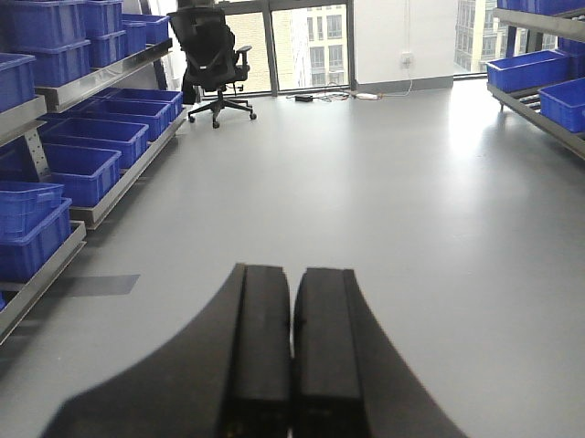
Question: I want to know how far the spot at pixel (218, 357) is from the spot at pixel (135, 228). In m, please. Just the number.
Answer: 2.35

Question: I want to know how far the spot at pixel (237, 199) is from the spot at pixel (92, 399). In m, please. Just the number.
Answer: 2.47

Question: I want to know how far the spot at pixel (193, 188) is from the spot at pixel (529, 139). In m, please. Just the number.
Answer: 2.15

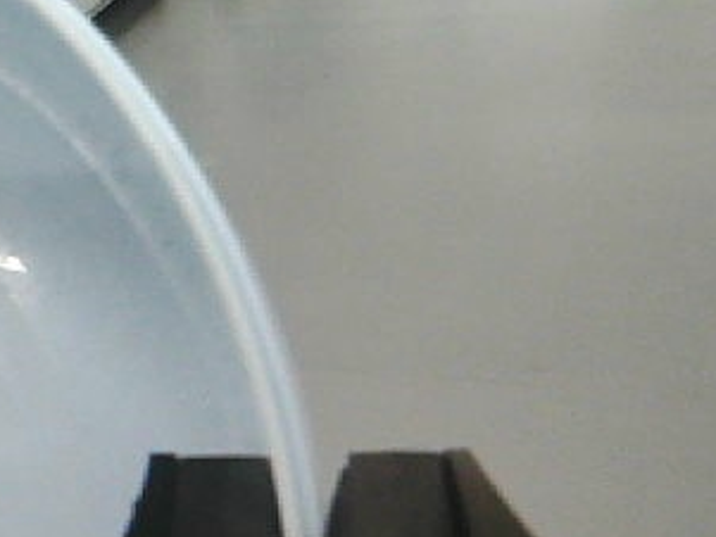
Question: I want to know how far the spot at pixel (583, 362) is from the spot at pixel (429, 124). In m, please. Just the number.
Answer: 0.96

Question: I want to know how far the spot at pixel (526, 478) is from the spot at pixel (274, 32). In m, please. Just the number.
Answer: 2.05

Question: I want to know how far the spot at pixel (693, 417) is from the spot at pixel (548, 215). In m, please. Just the number.
Answer: 0.63

